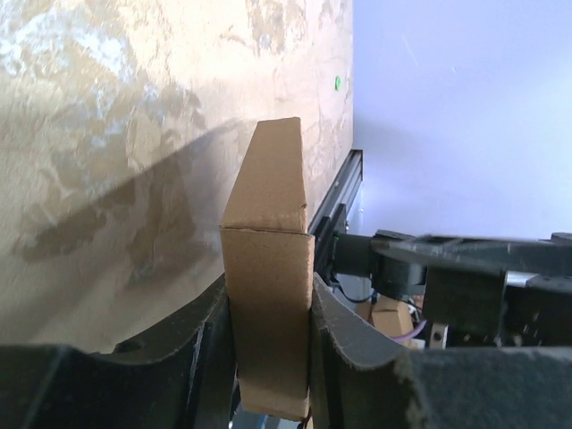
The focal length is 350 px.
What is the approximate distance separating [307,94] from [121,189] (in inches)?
11.10

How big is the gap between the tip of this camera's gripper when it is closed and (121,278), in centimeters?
7.4

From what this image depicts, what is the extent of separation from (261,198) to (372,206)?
73.4 cm

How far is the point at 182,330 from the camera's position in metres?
0.08

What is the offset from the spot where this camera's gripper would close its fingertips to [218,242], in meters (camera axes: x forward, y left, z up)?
(0.097, 0.043, 0.007)

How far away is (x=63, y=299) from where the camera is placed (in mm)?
137

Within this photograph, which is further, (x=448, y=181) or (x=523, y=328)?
(x=448, y=181)

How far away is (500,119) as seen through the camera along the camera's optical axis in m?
0.62

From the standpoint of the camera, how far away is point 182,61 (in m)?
0.19

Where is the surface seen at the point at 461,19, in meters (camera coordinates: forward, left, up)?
(0.567, -0.279, 0.326)

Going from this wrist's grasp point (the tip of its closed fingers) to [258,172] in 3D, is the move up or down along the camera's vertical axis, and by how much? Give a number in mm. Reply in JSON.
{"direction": "up", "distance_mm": 41}

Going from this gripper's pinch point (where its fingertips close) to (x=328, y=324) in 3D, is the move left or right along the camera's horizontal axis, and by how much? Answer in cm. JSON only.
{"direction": "right", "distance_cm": 1.7}

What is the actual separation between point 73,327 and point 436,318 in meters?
0.21

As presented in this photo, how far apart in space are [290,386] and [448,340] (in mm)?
160

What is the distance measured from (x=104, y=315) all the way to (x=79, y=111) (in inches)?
3.51

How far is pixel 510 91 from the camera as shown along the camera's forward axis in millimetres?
598

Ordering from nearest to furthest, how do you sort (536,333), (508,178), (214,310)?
(214,310) < (536,333) < (508,178)

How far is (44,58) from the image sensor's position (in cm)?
12.1

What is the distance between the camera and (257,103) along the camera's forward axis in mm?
279

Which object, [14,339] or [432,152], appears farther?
[432,152]

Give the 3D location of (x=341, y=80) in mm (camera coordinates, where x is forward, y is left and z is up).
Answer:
(543, -78, 213)

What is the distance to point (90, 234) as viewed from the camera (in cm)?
14.6

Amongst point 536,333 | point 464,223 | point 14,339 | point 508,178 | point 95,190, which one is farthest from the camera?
point 464,223

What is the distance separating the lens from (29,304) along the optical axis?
124mm

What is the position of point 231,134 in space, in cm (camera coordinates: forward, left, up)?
(24.6, 4.3, 5.8)

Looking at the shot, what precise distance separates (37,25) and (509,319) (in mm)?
277

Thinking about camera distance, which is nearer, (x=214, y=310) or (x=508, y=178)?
(x=214, y=310)
